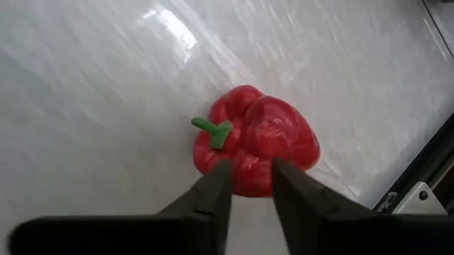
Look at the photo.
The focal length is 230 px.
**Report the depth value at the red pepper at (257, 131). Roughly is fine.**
126 millimetres

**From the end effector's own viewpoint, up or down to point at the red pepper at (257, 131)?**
up

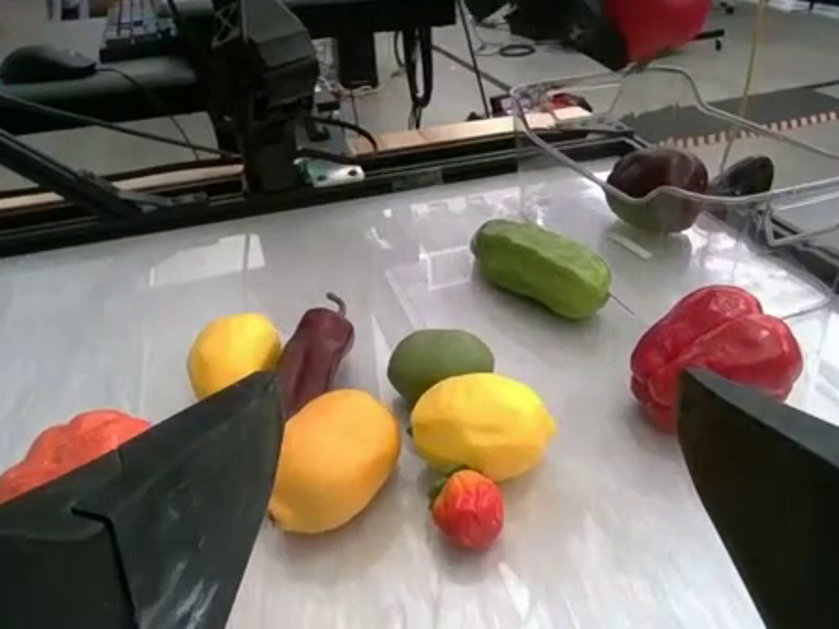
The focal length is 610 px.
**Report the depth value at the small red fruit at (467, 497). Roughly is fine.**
268 millimetres

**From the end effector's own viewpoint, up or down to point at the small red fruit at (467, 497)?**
down

